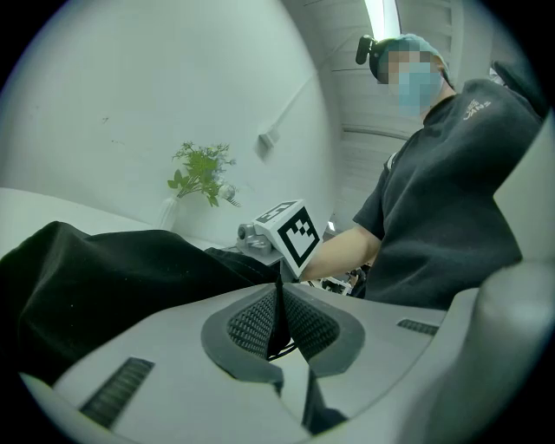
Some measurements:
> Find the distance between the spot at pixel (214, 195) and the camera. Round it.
I'd say 39 cm.
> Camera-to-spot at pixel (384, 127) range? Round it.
115 cm or so.
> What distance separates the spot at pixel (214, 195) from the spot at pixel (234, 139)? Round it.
Just about 28 cm.
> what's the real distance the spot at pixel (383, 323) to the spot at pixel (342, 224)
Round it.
Best guess: 433 cm.
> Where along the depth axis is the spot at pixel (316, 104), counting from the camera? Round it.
The camera is 87 cm from the spot at pixel (316, 104).
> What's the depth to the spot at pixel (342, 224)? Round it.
I'd estimate 388 cm.
